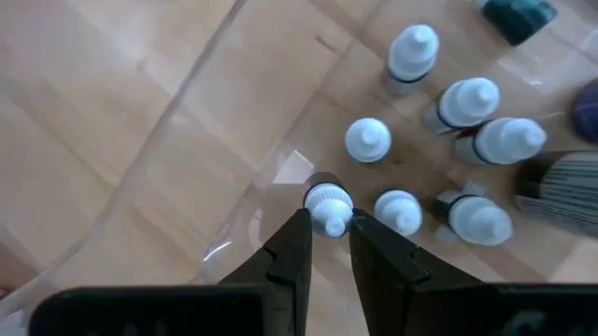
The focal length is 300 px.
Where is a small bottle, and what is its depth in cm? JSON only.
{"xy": [501, 143], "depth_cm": 10.8}
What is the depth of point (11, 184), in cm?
19.5
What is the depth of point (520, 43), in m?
0.141
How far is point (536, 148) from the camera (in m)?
0.102
